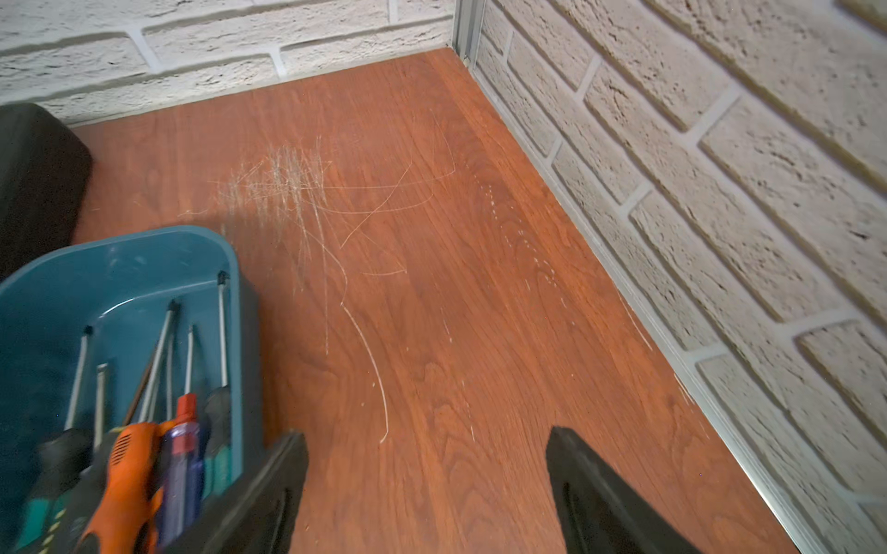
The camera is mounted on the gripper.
> Side offset from my fingertips to the long teal screwdriver seen at column 217, row 460? [centimetres]
The side offset from the fingertips to the long teal screwdriver seen at column 217, row 460 works out to 14.2 centimetres left.
> How far forward of the tool tip is the long teal screwdriver seen at column 217, row 460, along the tool axis? [centimetres]
Ignoring sideways offset, the long teal screwdriver seen at column 217, row 460 is ahead of the fingertips along the gripper's axis by 6.8 centimetres.
> Could you work out how far sideways the hand needs to shift to line up with the shallow teal-blue plastic storage box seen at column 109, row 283? [centimetres]
The arm's lateral step to align the jaws with the shallow teal-blue plastic storage box is 26.7 centimetres left.
> What's the range from the camera to the shallow teal-blue plastic storage box? [centimetres]
Along the camera's viewing axis, the shallow teal-blue plastic storage box is 25.4 centimetres out.
